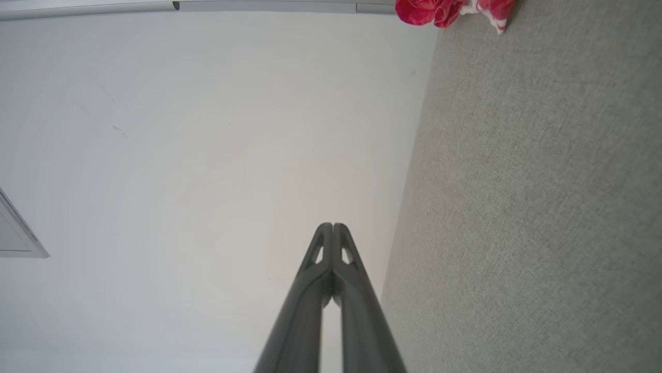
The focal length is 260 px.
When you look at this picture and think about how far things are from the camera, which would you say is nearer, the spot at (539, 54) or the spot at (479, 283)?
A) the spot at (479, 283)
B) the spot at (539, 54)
B
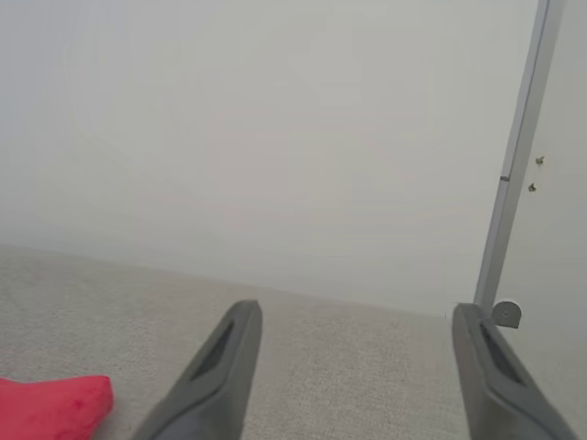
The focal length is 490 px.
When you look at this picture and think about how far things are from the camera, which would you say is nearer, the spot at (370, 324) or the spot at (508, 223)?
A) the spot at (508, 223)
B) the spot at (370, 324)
B
